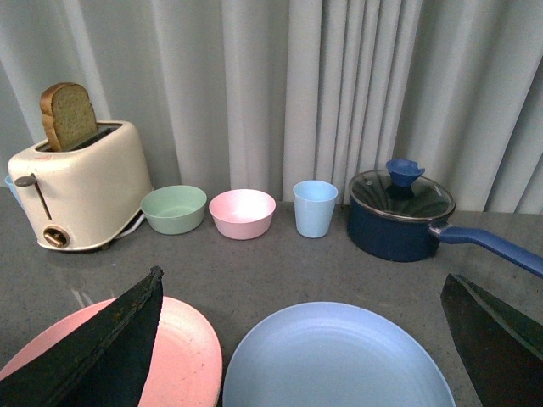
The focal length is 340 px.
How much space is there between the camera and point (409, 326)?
42.6 cm

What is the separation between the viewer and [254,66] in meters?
0.561

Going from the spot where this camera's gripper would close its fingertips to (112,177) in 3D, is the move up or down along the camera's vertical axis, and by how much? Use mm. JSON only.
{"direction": "up", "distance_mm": 72}

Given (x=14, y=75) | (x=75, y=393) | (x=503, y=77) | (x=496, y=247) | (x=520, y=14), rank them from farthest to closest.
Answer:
(x=14, y=75), (x=503, y=77), (x=520, y=14), (x=496, y=247), (x=75, y=393)

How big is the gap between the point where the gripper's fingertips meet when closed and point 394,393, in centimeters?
32.1

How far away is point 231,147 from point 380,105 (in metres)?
0.281

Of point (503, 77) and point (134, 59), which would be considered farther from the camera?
point (134, 59)

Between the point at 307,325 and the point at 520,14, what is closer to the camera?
the point at 307,325

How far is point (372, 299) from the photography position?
0.465 meters

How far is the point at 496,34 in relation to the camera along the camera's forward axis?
1.737 ft

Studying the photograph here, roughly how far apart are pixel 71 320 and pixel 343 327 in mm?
321

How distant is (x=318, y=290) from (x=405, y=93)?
1.220 ft

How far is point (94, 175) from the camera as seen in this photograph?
50.4cm

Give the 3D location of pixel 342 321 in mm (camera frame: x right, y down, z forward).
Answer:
(87, 141, 416)

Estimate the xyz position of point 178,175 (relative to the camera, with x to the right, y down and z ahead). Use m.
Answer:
(-0.201, -0.069, 0.730)

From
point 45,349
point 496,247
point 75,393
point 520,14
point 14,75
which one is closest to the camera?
point 75,393

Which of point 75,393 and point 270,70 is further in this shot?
point 270,70

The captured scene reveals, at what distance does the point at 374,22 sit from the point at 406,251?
35.1cm

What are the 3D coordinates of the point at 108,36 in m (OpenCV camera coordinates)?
(-0.279, -0.292, 0.570)

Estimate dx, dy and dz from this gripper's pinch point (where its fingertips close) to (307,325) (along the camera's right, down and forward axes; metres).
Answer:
(0.036, 0.122, 0.312)

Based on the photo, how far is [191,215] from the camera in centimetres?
58.4

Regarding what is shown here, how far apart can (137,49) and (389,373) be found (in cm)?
63.5

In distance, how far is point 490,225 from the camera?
2.068ft

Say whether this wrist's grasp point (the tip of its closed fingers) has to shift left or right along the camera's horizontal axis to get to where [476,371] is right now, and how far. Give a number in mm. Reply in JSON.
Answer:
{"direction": "right", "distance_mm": 44}

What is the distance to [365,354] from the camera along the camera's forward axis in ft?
1.265

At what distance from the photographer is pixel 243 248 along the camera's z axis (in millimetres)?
558

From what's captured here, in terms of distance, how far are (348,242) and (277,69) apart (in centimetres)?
32.4
